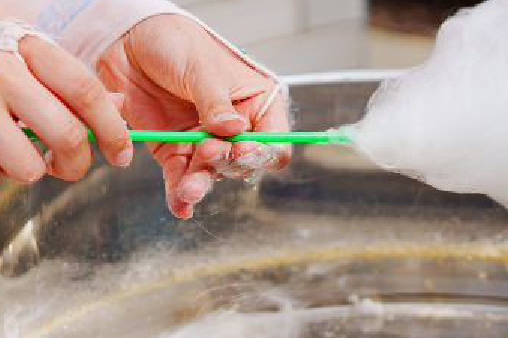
**What's the depth of the green plastic stick in this frame? Give it in cm.**
87.8 cm.

**Checking: how far is the green plastic stick at <234, 138> from the spot at pixel <146, 115>? Give it in cm.**
11.8 cm.

**Depth reading at the spot at pixel <279, 228>? Give it in cm.**
107.0 cm.

**Please tell me the depth of the spot at pixel <146, 115> as seen from the camera. Give it in cm.**
97.7 cm.

**how far is the spot at pixel <340, 263> from the spot at pixel <477, 249> in real life
Give it in cm.**
9.6 cm.

